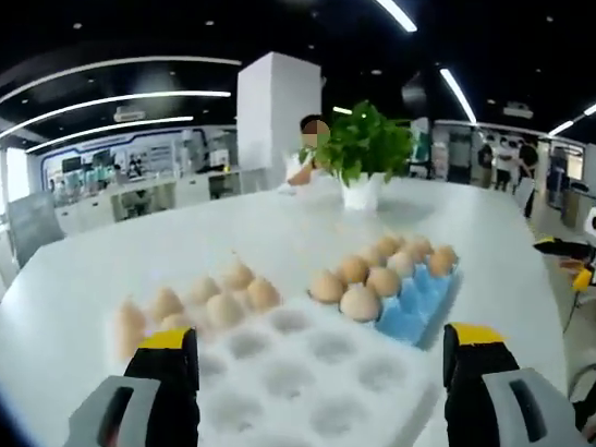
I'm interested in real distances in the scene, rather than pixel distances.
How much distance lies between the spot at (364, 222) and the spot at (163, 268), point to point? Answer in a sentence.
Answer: The vector from the spot at (364, 222) to the spot at (163, 268) has a length of 0.514 metres.
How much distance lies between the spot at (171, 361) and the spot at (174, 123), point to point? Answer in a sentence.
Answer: The vector from the spot at (171, 361) to the spot at (174, 123) has a length of 6.025 metres.
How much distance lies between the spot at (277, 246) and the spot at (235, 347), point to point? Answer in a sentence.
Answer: The vector from the spot at (277, 246) to the spot at (235, 347) has a length of 0.311 metres.
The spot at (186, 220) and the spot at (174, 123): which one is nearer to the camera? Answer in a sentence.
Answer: Between the spot at (186, 220) and the spot at (174, 123), the lens is nearest to the spot at (186, 220).
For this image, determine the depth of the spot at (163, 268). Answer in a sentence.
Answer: The scene depth at the spot at (163, 268) is 0.395 metres.
